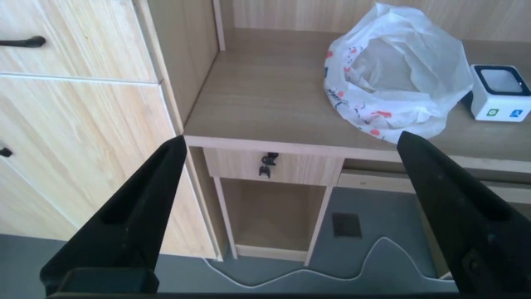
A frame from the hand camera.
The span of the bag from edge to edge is 26.3 cm.
